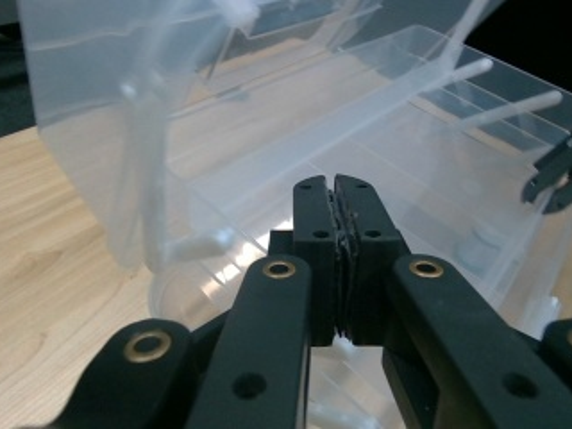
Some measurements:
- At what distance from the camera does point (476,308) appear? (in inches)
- Its depth is about 2.5 inches.
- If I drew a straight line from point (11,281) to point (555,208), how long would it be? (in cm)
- About 39.0 centimeters apart.
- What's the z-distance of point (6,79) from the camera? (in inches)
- Maybe 63.6 inches.
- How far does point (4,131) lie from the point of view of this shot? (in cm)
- Looks like 141.1 centimeters.
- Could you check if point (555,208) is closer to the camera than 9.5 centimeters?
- no
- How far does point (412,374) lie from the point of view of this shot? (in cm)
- Somewhere near 7.2 centimeters.
